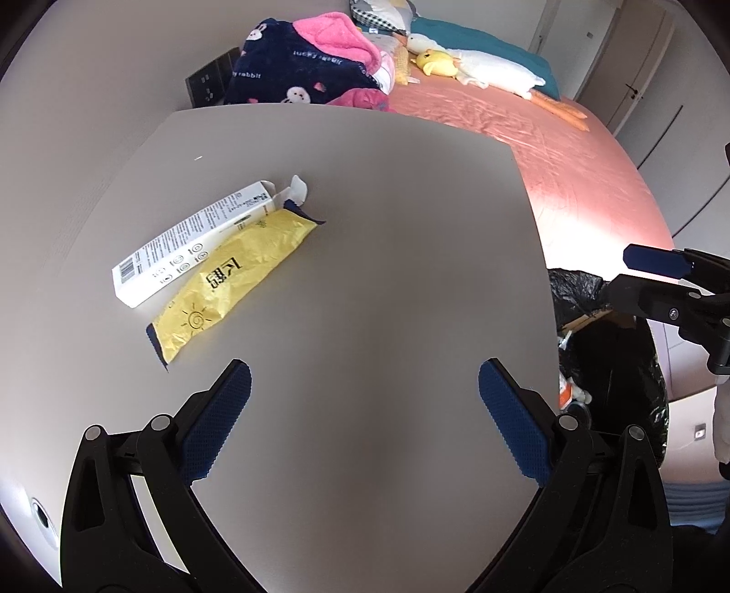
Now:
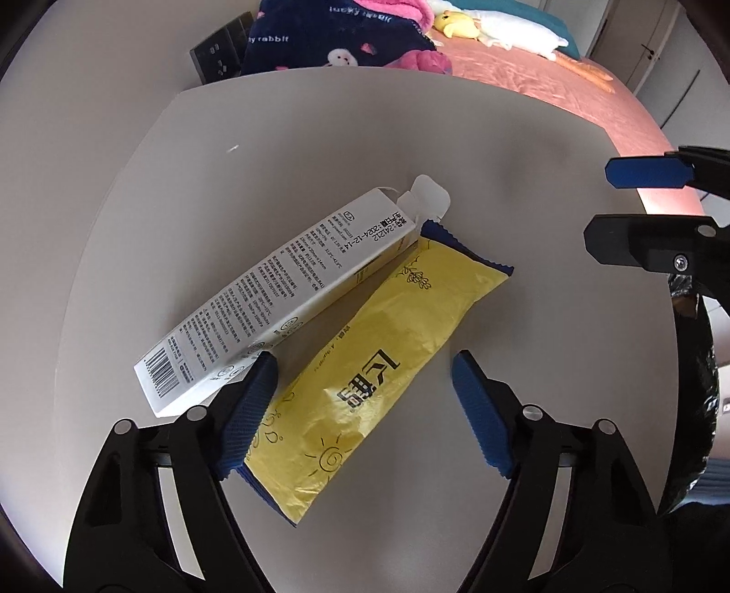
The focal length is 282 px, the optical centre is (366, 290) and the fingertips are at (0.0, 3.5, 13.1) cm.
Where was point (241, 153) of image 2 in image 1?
[210, 162]
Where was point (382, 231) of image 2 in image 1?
[252, 202]
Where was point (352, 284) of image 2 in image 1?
[236, 231]
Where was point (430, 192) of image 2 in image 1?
[297, 185]
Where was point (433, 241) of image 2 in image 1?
[284, 208]
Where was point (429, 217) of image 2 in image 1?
[290, 198]
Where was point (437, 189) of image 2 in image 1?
[300, 183]
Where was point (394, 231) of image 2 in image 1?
[259, 202]
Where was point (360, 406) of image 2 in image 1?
[217, 288]
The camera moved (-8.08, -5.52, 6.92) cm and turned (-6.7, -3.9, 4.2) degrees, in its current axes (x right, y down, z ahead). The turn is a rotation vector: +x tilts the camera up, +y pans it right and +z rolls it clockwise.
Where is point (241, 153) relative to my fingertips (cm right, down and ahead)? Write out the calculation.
Same point in image 1: (210, 162)
Lens distortion: too large to triangulate
Depth: about 16.2 cm
Right of the camera: about -8.5 cm
Down from the camera: about -9.4 cm
From the fingertips = (right, down, depth) - fingertips = (-8.5, -9.4, 16.2) - (0.0, 3.5, 13.1) = (-8.5, -12.9, 3.1) cm
Would closing now pinch that exact spot? no
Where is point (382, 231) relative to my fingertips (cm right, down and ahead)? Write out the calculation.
Same point in image 1: (252, 202)
Lens distortion: too large to triangulate
Depth: about 11.1 cm
Right of the camera = (x - centre x) * depth / focal length = (382 - 366) * 11.1 / 282 = 0.6 cm
Down from the camera = (y - centre y) * depth / focal length = (231 - 290) * 11.1 / 282 = -2.3 cm
From the fingertips = (right, down, depth) - fingertips = (0.6, -2.3, 11.1) - (0.0, 3.5, 13.1) = (0.6, -5.8, -2.0) cm
Would closing now pinch that exact spot? no
